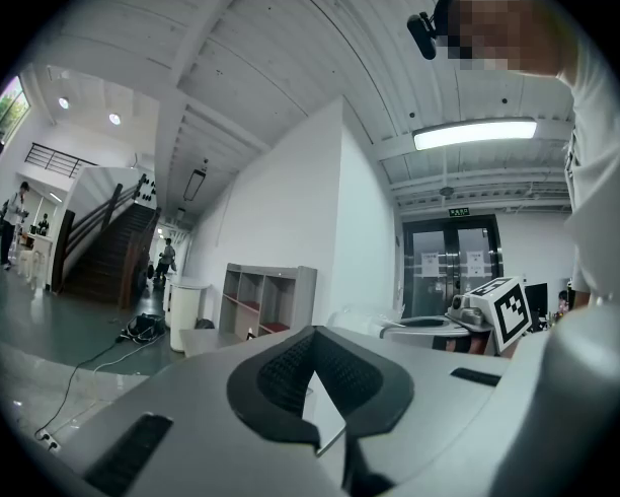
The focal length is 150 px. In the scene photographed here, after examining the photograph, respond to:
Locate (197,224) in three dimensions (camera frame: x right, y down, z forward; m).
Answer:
(-3.777, -0.793, 4.447)

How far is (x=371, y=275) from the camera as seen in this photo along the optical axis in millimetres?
1123

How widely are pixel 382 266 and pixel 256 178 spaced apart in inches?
67.15

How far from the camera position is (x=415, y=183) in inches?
73.09

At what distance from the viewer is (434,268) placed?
243.0 cm

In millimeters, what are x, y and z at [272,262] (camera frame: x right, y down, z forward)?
(-267, 96, 1058)

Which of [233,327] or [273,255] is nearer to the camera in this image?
[273,255]

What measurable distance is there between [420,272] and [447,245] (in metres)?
0.73

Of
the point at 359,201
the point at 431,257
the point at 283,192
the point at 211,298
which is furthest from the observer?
the point at 431,257

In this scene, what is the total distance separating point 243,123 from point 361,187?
145.5 centimetres

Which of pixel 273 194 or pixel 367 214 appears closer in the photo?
pixel 367 214

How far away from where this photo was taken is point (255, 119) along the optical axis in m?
1.38

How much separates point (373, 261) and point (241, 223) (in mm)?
1400

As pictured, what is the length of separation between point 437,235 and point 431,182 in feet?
4.28

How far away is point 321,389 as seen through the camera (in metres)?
0.58

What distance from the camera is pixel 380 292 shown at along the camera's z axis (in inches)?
51.66

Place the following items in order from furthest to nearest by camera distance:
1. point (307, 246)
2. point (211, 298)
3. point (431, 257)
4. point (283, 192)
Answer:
1. point (431, 257)
2. point (211, 298)
3. point (283, 192)
4. point (307, 246)

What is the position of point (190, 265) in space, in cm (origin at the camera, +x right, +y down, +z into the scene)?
(-322.3, 45.7, 355.5)

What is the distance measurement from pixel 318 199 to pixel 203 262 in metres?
2.65

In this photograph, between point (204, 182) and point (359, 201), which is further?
point (204, 182)

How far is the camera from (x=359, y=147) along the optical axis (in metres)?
1.17

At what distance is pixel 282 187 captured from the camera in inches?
48.67

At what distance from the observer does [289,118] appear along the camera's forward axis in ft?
4.52
